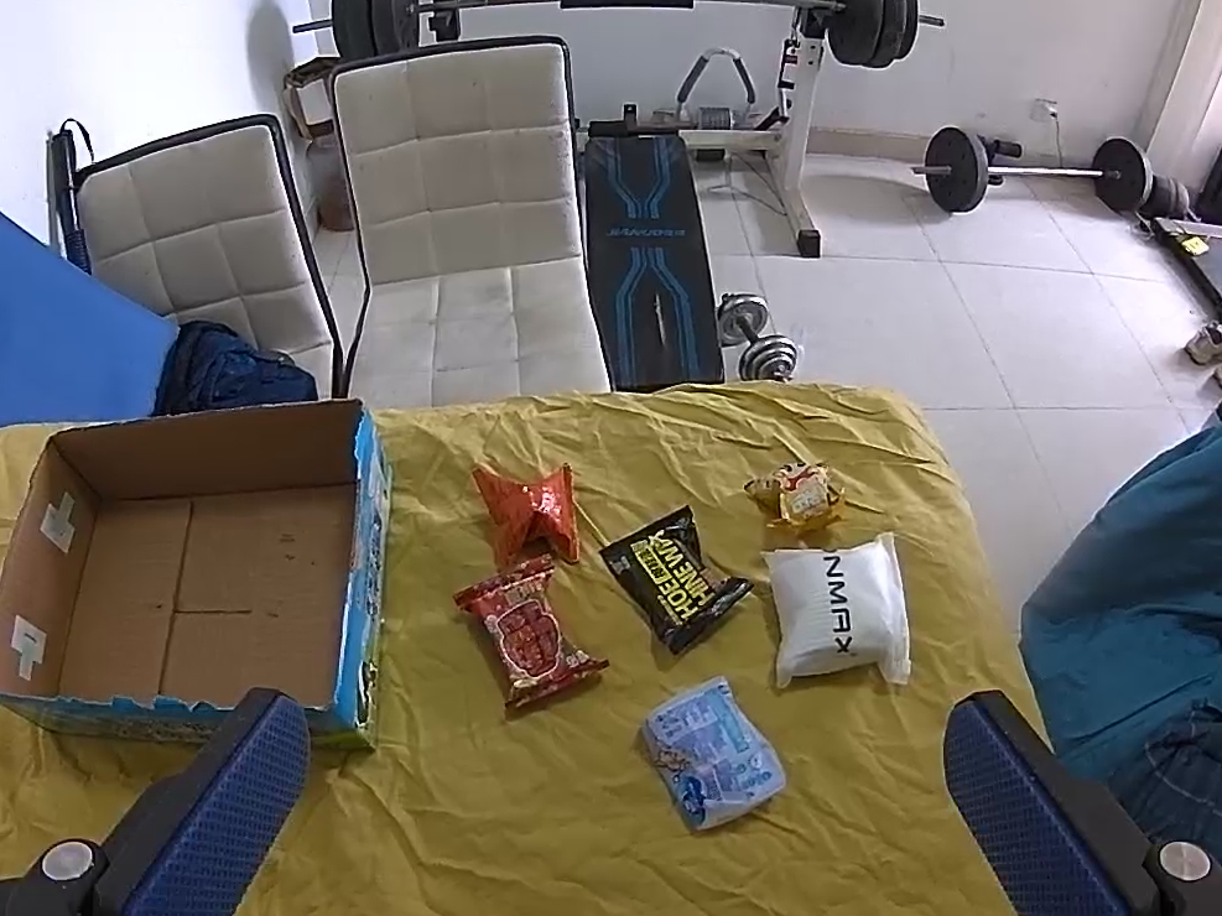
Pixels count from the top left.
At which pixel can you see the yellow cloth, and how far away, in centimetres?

(583, 900), 52.7 cm

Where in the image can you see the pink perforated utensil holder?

Not found

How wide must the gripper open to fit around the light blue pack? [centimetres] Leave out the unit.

8.6

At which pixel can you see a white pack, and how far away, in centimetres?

(840, 609), 62.5 cm

